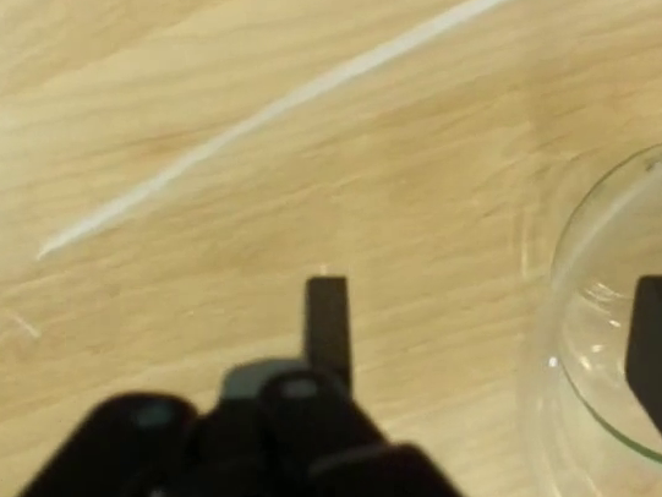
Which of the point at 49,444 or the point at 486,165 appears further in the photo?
the point at 49,444

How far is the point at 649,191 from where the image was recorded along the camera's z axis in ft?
0.810

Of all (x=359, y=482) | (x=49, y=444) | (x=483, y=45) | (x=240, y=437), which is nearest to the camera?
(x=359, y=482)

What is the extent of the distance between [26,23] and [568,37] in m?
0.149

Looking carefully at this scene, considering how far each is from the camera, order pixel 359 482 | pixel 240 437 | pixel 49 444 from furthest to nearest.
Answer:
pixel 49 444, pixel 240 437, pixel 359 482

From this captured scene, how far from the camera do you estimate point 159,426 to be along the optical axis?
11.0 cm

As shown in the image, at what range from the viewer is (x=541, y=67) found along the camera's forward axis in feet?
0.799

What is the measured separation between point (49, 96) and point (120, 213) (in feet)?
0.125

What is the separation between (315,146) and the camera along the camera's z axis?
255 mm

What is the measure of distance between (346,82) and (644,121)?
8.2 cm

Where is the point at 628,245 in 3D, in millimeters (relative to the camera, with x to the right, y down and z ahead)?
(84, -1, 251)

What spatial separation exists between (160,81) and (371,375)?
104 millimetres

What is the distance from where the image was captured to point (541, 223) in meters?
0.252

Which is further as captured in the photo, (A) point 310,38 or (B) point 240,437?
(A) point 310,38

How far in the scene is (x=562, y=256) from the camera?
0.253m

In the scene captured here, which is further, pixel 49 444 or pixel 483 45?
pixel 49 444

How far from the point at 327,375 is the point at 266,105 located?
0.475 ft

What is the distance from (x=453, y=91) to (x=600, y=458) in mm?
117

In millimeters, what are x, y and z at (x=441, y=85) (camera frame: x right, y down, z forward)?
(30, -44, 247)

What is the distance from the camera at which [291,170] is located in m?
0.257

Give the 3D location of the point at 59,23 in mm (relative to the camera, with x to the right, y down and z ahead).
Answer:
(-75, -62, 256)

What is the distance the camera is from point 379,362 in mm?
265

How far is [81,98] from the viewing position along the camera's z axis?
0.850 feet
